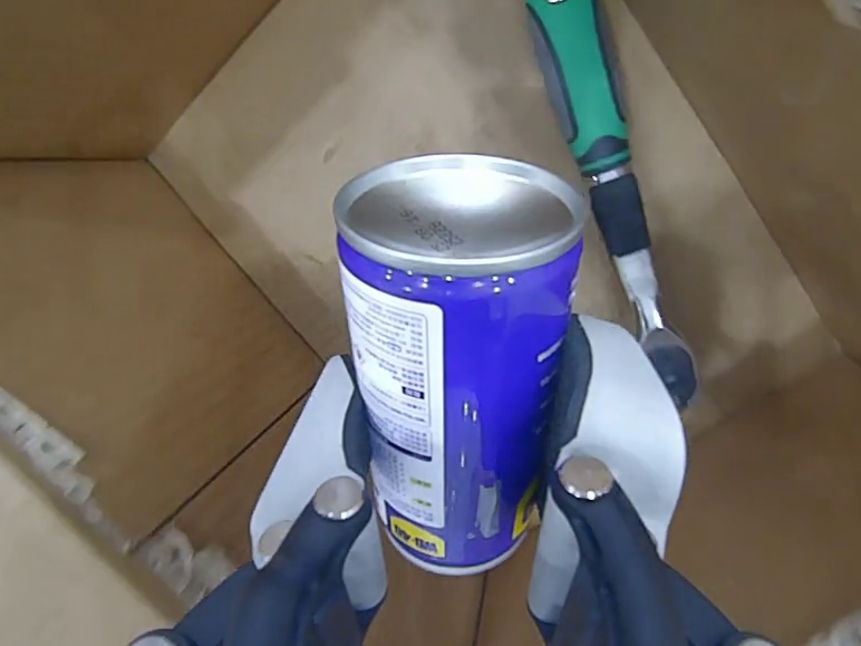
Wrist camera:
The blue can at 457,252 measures 4 centimetres across.
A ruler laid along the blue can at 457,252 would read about 9 centimetres.
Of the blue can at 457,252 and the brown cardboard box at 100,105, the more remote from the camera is the brown cardboard box.
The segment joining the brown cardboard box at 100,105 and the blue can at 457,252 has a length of 21 centimetres.
